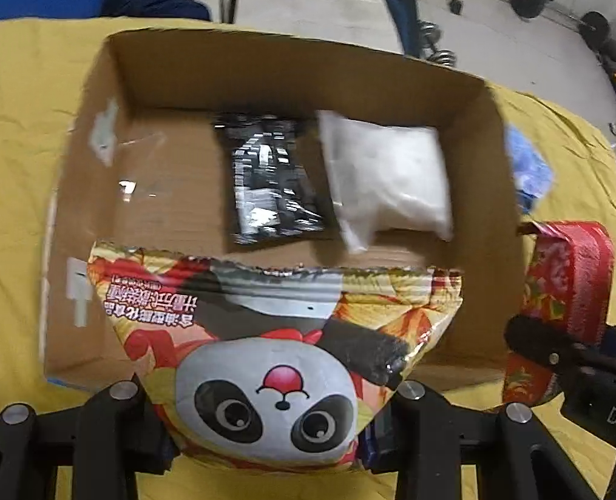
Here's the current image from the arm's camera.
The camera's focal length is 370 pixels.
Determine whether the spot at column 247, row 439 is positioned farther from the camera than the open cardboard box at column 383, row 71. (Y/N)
N

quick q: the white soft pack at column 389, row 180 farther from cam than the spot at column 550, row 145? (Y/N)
N

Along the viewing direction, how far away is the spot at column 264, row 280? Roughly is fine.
Maybe 68 mm.

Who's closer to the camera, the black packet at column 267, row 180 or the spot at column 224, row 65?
The spot at column 224, row 65 is closer.

